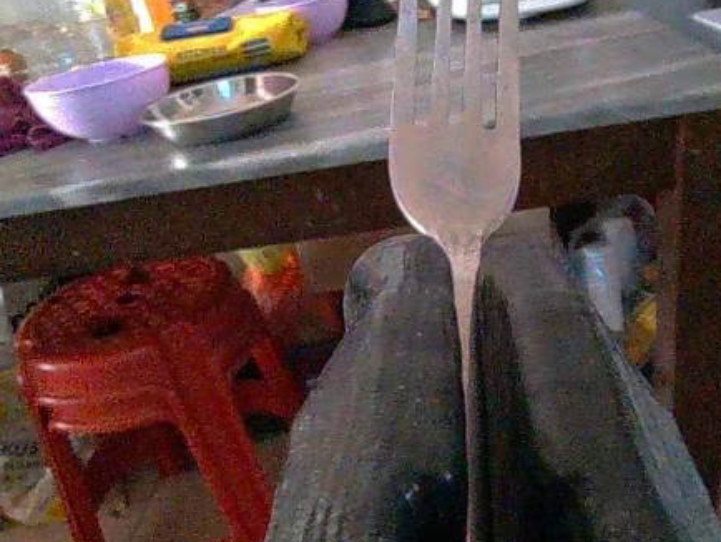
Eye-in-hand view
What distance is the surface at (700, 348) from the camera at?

roughly 64.7 cm

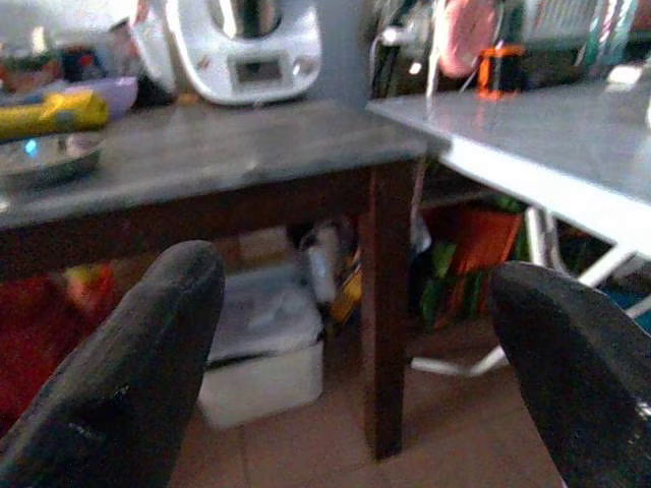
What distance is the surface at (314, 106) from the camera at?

roughly 79.0 cm

